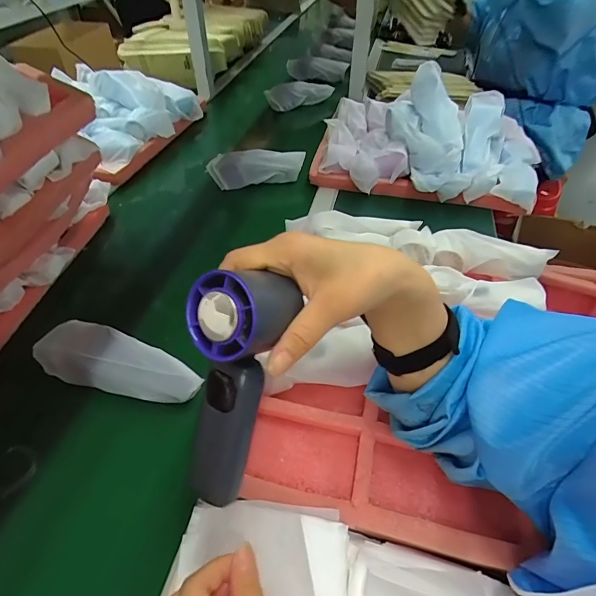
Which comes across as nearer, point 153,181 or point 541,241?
point 153,181

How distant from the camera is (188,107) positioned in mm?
933

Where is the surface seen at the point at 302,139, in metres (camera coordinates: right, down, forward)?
(0.012, -0.456, 1.130)

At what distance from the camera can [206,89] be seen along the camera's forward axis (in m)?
1.11

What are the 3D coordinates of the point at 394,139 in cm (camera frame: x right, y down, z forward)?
(18.9, -31.1, 76.7)

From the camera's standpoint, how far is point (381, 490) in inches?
15.11

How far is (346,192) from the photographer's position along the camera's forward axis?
80.0 cm

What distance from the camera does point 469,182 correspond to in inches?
28.24

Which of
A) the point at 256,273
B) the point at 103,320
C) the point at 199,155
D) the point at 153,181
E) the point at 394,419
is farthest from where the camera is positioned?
the point at 199,155

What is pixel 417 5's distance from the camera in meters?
1.00

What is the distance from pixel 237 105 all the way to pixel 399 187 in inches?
33.28

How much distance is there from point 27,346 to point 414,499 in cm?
62.6

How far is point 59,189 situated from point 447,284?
54.4cm

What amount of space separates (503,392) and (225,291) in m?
0.23

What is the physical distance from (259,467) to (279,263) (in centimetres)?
24.6

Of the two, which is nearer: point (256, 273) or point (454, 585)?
point (256, 273)

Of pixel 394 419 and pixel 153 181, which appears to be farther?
pixel 153 181

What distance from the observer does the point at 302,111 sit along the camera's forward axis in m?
1.12

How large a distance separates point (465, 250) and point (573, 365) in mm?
306

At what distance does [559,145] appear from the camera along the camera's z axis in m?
1.27

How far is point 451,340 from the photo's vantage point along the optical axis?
0.32 m

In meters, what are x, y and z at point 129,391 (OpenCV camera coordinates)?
(-0.192, 0.106, 0.447)

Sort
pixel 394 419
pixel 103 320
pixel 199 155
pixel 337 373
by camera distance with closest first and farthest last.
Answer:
pixel 394 419, pixel 337 373, pixel 103 320, pixel 199 155
